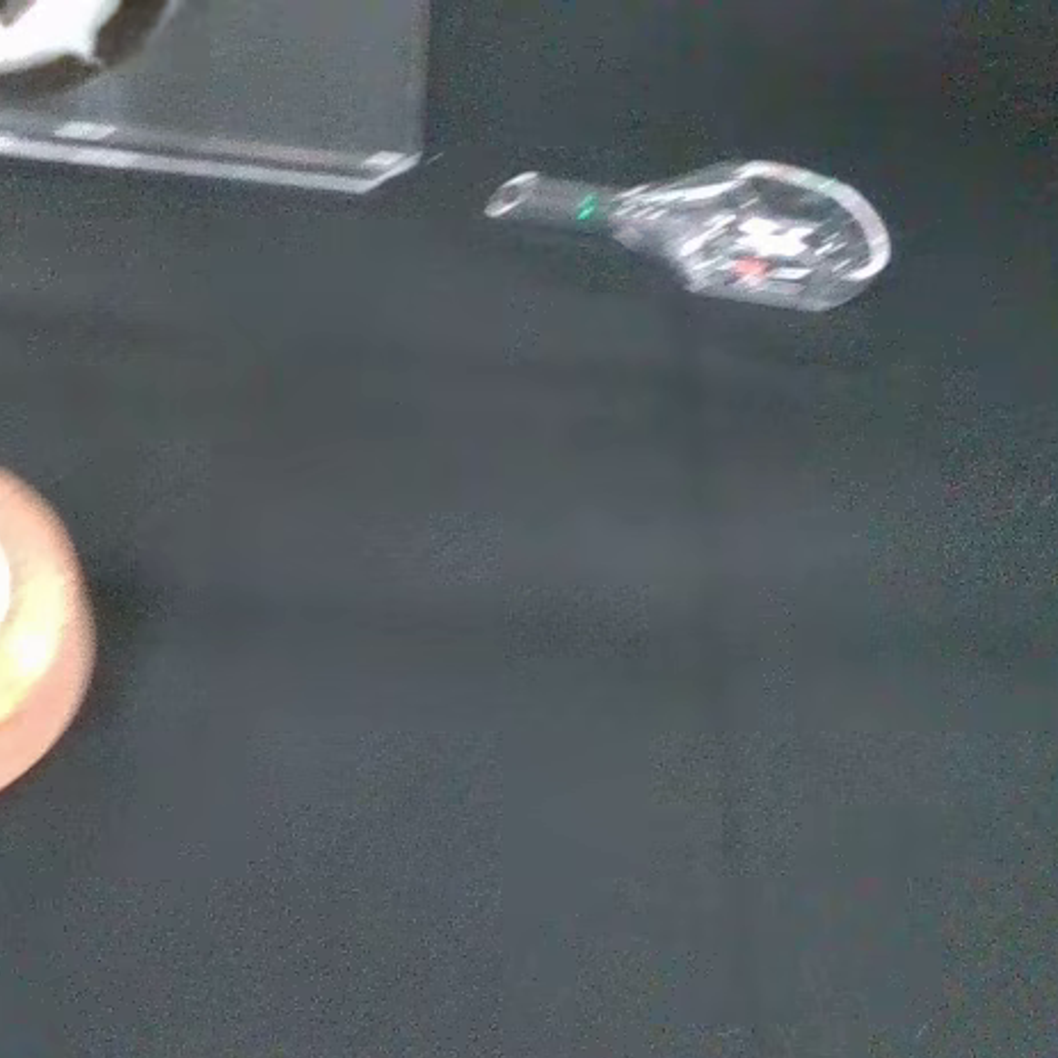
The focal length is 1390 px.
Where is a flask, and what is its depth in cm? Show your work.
Location: (723, 222)
Opposite edges: (492, 194), (890, 251)
Size in pixels = sqrt((890 - 492)^2 + (251 - 194)^2) = 402 px
True size ≈ 11.3 cm
Depth = focal length * true size / size in pixels = 1390 * 11.3 / 402 = 39.1 cm
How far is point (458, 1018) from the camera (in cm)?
29.4
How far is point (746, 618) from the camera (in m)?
0.347
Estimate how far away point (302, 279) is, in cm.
38.7
